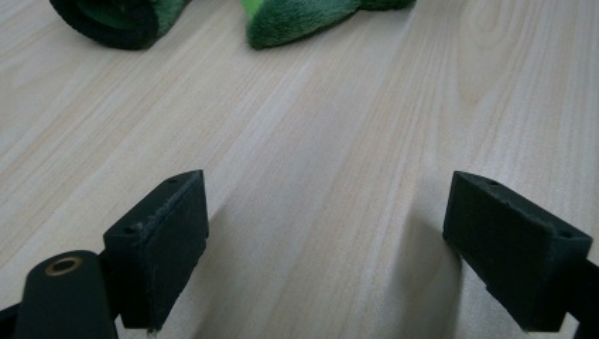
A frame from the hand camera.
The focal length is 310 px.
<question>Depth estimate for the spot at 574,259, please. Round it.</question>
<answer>The camera is 2 in from the spot at 574,259.</answer>
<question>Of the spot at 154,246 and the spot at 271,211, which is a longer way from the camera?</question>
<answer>I think the spot at 271,211.</answer>
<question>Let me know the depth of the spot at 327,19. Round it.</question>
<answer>Somewhere near 6 in.</answer>
